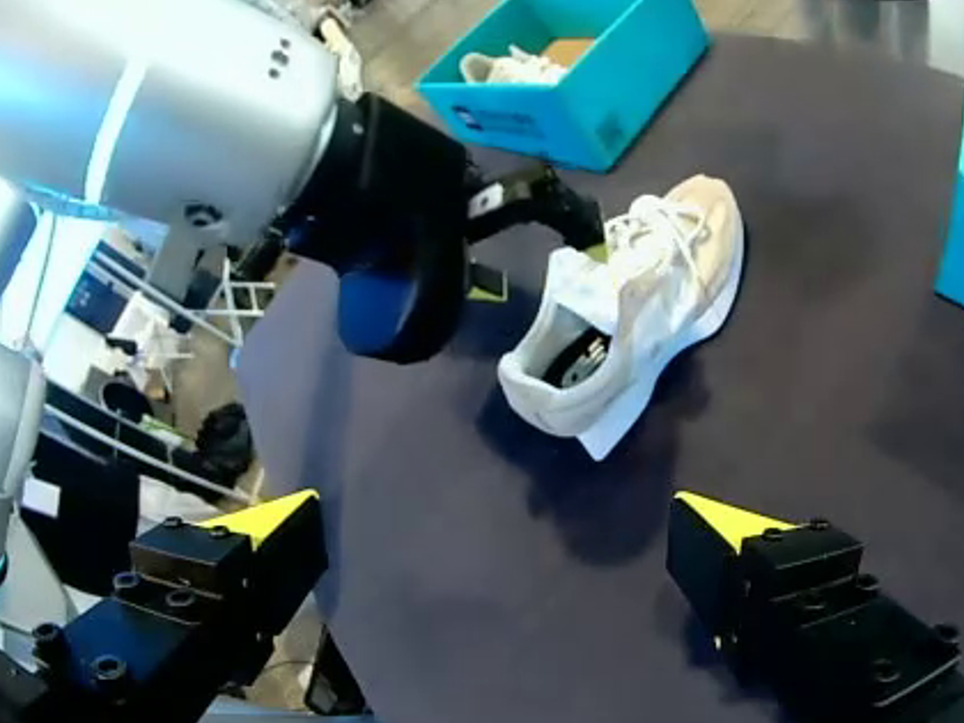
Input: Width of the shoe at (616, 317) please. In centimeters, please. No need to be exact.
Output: Roughly 13 cm.
